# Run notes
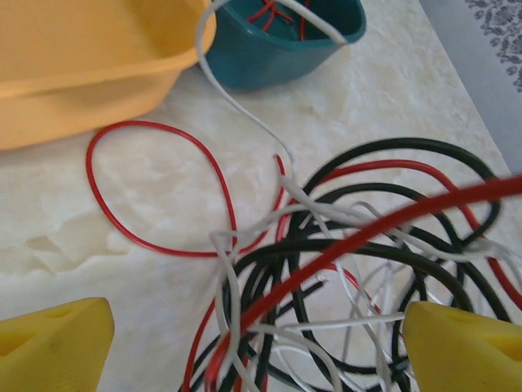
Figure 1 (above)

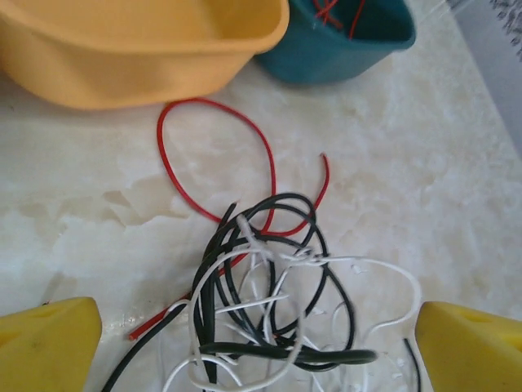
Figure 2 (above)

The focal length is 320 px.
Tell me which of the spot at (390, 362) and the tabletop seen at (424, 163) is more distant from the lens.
The tabletop seen at (424, 163)

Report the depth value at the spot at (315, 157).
25.9 cm

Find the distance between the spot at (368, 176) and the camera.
28.7 cm

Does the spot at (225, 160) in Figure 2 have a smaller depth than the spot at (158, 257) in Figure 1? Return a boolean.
False

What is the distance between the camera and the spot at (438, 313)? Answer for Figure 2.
8.4 cm

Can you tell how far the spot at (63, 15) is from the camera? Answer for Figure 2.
18.4 cm

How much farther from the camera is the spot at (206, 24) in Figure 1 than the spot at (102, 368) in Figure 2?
3.0 cm

